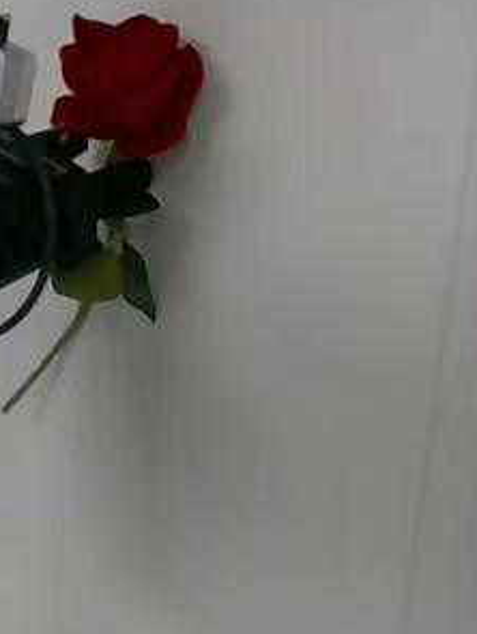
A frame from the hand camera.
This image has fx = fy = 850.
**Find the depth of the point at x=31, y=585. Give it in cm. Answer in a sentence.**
Seen from the camera, the point at x=31, y=585 lies at a depth of 64 cm.

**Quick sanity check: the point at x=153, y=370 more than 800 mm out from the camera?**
No

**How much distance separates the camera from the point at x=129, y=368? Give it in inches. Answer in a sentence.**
The point at x=129, y=368 appears at a camera distance of 22 in.

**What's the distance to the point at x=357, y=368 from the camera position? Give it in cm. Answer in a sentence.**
In camera coordinates, the point at x=357, y=368 has a depth of 44 cm.

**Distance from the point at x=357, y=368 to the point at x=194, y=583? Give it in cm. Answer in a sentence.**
The point at x=194, y=583 and the point at x=357, y=368 sit about 18 cm from each other.

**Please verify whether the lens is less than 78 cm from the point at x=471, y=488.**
Yes

